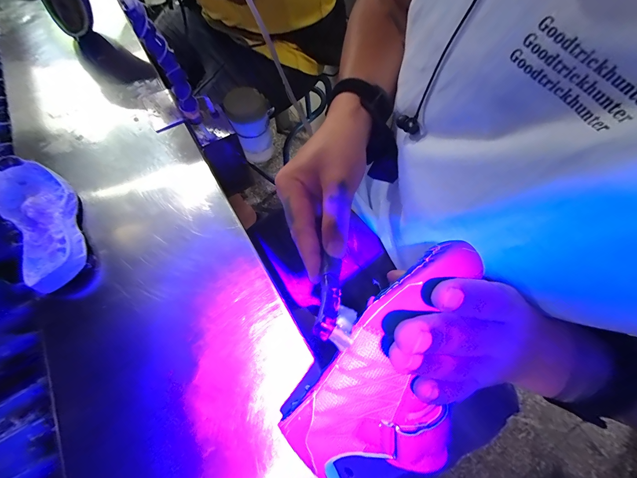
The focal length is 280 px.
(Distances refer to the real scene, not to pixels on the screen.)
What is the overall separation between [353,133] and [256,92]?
0.340 metres

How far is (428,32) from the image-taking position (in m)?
0.214

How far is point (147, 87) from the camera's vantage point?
1.522 feet

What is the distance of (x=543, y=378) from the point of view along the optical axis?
0.214m

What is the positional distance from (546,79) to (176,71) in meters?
0.417

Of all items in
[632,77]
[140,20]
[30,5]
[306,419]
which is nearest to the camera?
[632,77]

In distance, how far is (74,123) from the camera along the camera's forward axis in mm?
435

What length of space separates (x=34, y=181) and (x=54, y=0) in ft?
1.083

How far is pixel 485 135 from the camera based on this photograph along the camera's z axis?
7.45 inches

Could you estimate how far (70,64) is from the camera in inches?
19.97

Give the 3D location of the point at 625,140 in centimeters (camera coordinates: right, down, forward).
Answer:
(14.5, -4.7, 13.1)

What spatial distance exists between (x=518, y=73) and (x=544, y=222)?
0.290ft

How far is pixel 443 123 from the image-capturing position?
21.4cm

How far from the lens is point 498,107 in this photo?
17.6cm

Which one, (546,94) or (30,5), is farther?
(30,5)

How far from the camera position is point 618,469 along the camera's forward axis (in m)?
0.787

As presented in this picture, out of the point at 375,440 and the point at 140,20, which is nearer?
the point at 375,440

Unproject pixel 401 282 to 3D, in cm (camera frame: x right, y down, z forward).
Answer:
(5.0, 2.6, 16.5)

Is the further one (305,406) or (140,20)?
(140,20)

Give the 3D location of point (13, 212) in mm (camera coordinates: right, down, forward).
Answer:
(-381, -33, 345)

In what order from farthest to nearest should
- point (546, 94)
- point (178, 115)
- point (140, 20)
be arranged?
point (178, 115)
point (140, 20)
point (546, 94)

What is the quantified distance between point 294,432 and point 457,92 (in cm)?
27.4

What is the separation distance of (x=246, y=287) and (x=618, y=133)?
0.308 meters
